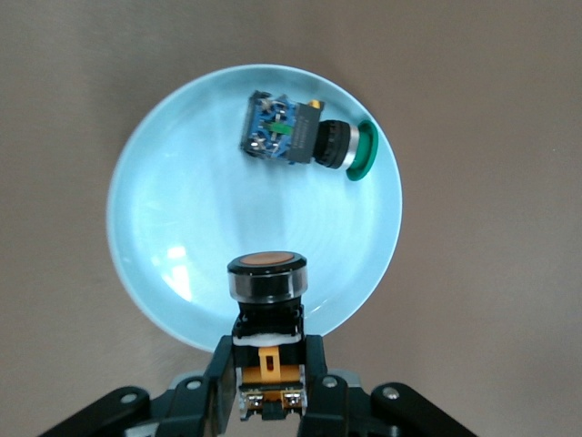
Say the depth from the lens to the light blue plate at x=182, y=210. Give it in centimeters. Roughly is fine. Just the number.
22
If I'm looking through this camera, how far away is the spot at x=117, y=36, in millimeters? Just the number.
188
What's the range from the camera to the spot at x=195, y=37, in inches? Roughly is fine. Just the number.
8
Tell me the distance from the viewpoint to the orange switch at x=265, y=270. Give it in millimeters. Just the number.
145
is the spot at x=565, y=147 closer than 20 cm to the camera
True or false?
False.
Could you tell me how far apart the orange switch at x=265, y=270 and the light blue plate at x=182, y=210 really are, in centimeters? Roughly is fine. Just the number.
10
